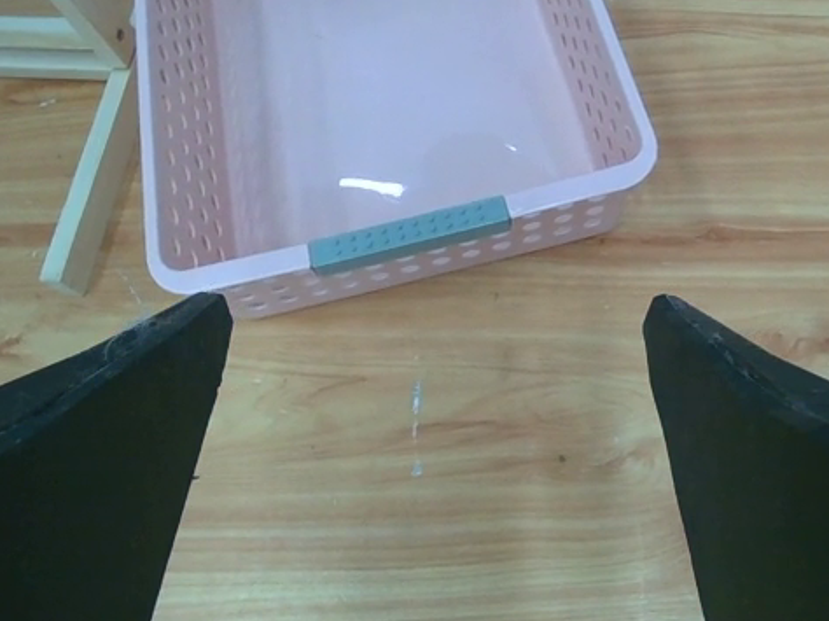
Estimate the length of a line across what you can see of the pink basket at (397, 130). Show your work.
True size ~ 21.3 cm
Edge pixels: (139, 62), (616, 41)
Size in pixels = sqrt((616 - 139)**2 + (62 - 41)**2) = 477 px
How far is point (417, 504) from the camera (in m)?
0.330
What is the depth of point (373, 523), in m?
0.328
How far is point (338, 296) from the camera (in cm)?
36.2
